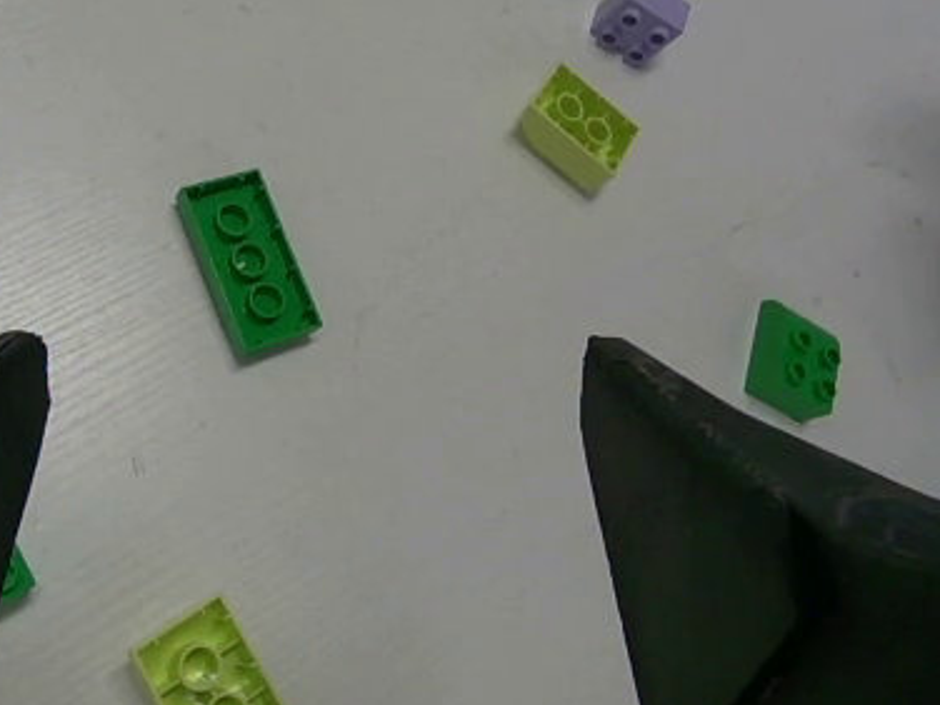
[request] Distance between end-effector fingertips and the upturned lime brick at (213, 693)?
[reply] 18.4 cm
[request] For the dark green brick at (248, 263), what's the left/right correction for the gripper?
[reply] 3.0 cm left
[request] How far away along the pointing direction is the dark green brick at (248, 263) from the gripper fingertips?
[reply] 13.9 cm
